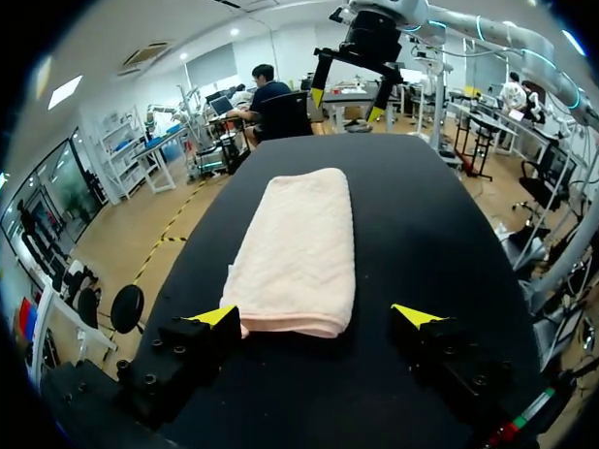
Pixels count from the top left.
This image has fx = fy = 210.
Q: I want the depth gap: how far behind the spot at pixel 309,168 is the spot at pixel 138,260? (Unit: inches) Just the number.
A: 38.0
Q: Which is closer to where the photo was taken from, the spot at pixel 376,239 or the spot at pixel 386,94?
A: spot at pixel 386,94
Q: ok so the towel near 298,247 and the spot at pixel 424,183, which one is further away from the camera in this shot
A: spot at pixel 424,183
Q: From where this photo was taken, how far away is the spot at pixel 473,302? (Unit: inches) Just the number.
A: 8.2
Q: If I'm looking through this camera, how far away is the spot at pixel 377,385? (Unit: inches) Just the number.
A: 6.6
